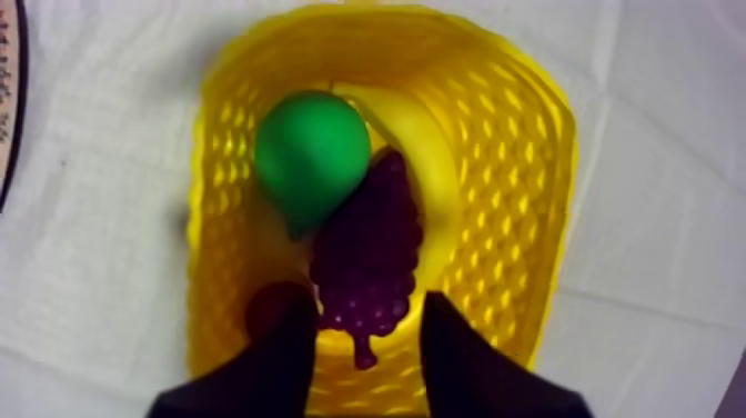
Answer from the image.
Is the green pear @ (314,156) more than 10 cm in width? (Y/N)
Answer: N
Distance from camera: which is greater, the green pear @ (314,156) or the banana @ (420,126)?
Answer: The banana lies farther out.
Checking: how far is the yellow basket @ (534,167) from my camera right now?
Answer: Roughly 23.0 cm from the viewpoint.
